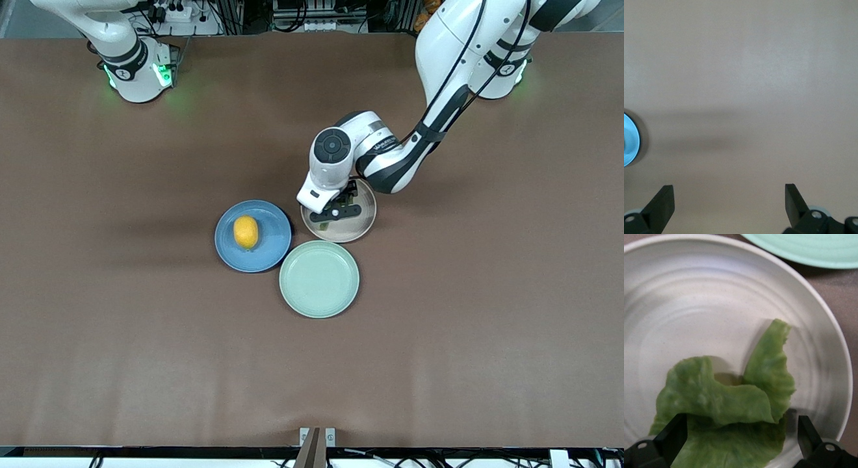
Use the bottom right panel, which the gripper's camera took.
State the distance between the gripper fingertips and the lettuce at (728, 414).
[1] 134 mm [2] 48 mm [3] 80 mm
[2]
